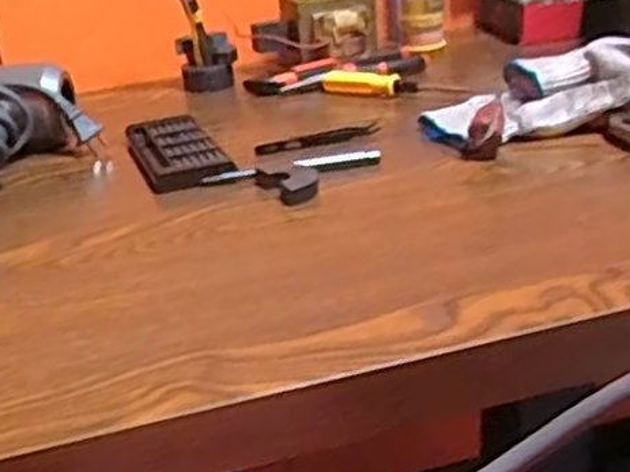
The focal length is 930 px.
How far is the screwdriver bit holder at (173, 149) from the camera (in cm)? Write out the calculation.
Edge pixels: (125, 129), (235, 169)
Physical size ≈ 9.7 cm
Size in pixels = √((235 - 125)² + (169 - 129)²) = 117 px
Depth = focal length · physical size / size in pixels = 930 · 9.7 / 117 = 77.1 cm
